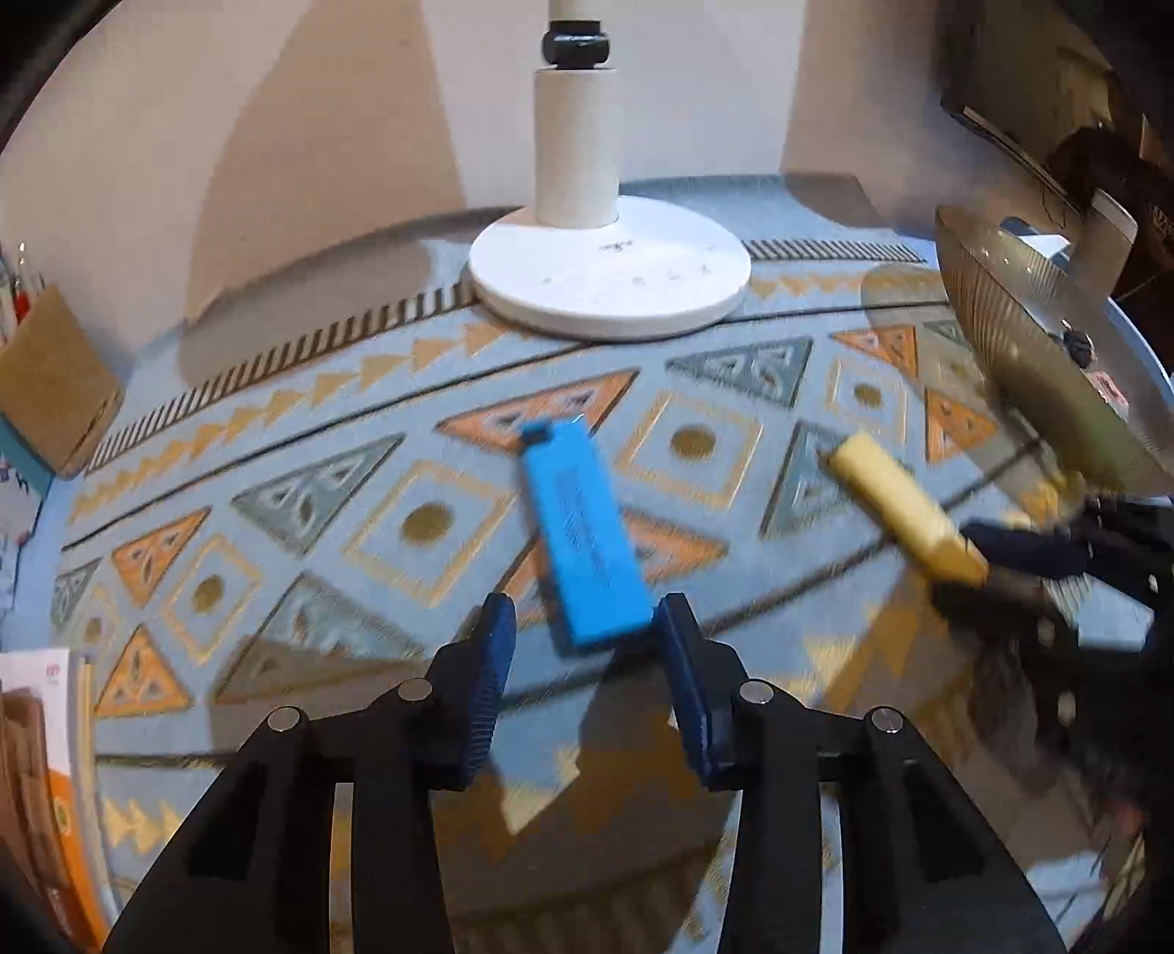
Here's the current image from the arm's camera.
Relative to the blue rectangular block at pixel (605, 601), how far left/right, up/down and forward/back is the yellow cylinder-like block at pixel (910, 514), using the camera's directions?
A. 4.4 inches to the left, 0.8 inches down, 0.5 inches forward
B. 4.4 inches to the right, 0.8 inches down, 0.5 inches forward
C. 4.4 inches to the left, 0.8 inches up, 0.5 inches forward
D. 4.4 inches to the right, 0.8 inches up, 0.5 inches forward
D

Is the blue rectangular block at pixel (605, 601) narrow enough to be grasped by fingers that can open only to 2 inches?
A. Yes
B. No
A

